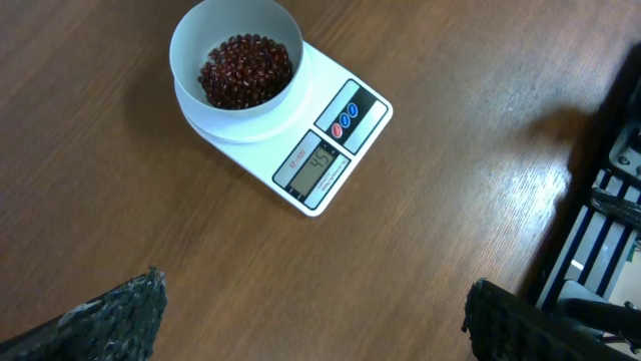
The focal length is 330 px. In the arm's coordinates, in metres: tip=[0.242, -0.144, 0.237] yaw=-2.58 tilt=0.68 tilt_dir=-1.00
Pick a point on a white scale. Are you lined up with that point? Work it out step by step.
White scale: pixel (353, 140)
Going straight down, the gripper lands at: (321, 266)
Error right in the picture: about 0.033 m
Error up in the picture: about 0.131 m
Picture right, in the arm's axes = (cos(yaw), sin(yaw)) = (cos(-2.58), sin(-2.58)) = (-0.846, -0.533)
Picture up, in the arm's axes = (-sin(yaw), cos(yaw)) = (0.533, -0.846)
Move = error right * picture right + error up * picture up = 0.033 * (-0.846, -0.533) + 0.131 * (0.533, -0.846) = (0.042, -0.128) m
Goal = tip + move = (0.242, -0.144) + (0.042, -0.128) = (0.284, -0.272) m
Distance to move = sqrt(0.042^2 + (-0.128)^2) = 0.135 m
Lined up (within 0.02 m)? 0.135 >= 0.02, so no
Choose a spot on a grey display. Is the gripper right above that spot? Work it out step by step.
Grey display: pixel (323, 167)
Going straight down, the gripper lands at: (321, 266)
Error right in the picture: about 0.000 m
Error up in the picture: about 0.100 m
Picture right, in the arm's axes = (cos(yaw), sin(yaw)) = (cos(-2.58), sin(-2.58)) = (-0.846, -0.533)
Picture up, in the arm's axes = (-sin(yaw), cos(yaw)) = (0.533, -0.846)
Move = error right * picture right + error up * picture up = 0.000 * (-0.846, -0.533) + 0.100 * (0.533, -0.846) = (0.053, -0.085) m
Goal = tip + move = (0.242, -0.144) + (0.053, -0.085) = (0.295, -0.229) m
Distance to move = sqrt(0.053^2 + (-0.085)^2) = 0.100 m
Lined up (within 0.02 m)? 0.100 >= 0.02, so no
